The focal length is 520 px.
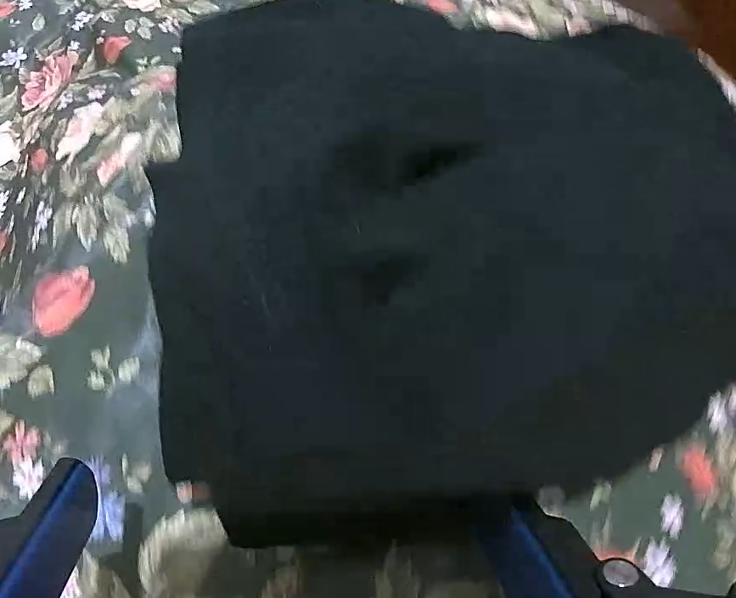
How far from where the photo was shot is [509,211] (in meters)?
0.141

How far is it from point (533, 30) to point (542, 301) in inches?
9.03

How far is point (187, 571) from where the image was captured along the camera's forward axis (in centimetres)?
11.9

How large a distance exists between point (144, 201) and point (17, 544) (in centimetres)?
14.0

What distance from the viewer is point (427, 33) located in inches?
8.00

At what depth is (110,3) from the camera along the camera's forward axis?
0.340 meters

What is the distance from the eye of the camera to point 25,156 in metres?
0.270

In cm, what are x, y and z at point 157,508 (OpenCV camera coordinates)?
(-5.8, 5.9, 13.0)

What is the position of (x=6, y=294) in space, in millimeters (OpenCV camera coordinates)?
(-182, -4, 218)

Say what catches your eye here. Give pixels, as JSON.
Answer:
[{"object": "small black garment", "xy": [451, 254]}]

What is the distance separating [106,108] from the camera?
0.226m

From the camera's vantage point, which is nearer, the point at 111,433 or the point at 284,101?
the point at 111,433

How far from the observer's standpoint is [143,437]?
13.9 cm

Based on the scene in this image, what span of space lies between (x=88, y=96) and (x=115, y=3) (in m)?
0.131

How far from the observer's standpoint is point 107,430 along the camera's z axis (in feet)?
0.461

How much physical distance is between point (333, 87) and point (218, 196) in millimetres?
58

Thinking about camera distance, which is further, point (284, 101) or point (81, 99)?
point (81, 99)

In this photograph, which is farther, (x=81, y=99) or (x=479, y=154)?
(x=81, y=99)
